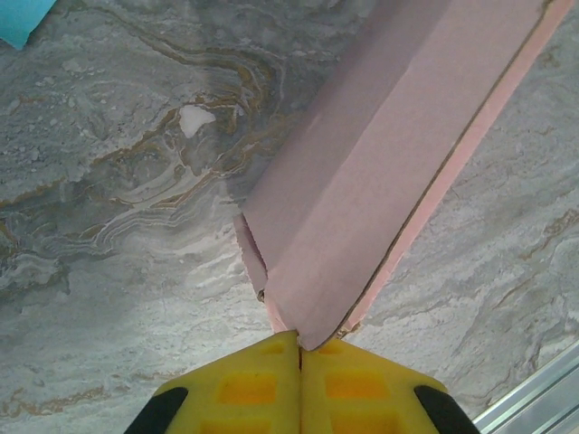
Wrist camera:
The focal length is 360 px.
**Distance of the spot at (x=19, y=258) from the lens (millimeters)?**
217 mm

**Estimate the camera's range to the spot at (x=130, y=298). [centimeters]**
22.7 cm

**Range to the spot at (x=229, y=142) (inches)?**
8.8 in

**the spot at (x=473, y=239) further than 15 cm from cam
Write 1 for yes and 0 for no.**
1

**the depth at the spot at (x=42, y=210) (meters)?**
0.215 m

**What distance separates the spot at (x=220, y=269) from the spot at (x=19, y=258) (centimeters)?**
12.3 cm

